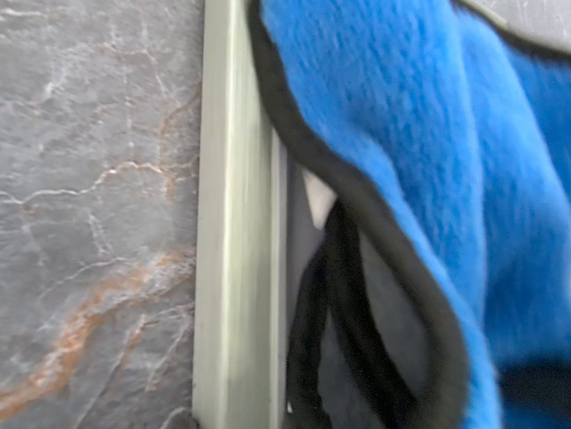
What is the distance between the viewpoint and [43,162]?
79 mm

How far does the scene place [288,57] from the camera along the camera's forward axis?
9.5 cm

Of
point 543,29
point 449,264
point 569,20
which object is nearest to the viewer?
point 449,264

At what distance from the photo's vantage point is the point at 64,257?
0.258 ft

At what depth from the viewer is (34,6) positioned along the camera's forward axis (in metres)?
0.083

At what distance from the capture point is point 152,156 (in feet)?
0.315

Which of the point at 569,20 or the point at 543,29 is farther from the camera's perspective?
the point at 569,20

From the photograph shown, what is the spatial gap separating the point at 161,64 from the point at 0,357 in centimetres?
8.7

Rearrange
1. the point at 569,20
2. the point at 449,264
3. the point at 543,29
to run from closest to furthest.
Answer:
1. the point at 449,264
2. the point at 543,29
3. the point at 569,20

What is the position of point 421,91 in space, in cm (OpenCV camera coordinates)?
(3.0, -2.6, 8.8)

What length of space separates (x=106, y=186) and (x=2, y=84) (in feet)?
0.110

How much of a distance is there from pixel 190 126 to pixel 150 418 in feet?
0.267

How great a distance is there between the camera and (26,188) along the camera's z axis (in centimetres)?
7.6

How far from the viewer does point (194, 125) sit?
106 mm

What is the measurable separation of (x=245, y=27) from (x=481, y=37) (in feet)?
0.218

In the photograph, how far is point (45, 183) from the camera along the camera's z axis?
0.259 feet

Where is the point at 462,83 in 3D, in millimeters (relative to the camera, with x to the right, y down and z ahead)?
(40, -28, 91)

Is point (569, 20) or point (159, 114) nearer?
point (159, 114)

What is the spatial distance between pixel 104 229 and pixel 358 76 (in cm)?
7.5

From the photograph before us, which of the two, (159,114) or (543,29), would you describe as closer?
(159,114)

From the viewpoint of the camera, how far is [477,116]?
3.96 inches

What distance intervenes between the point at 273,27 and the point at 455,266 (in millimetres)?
73

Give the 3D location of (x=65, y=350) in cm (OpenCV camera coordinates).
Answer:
(-5.6, 3.2, 7.6)
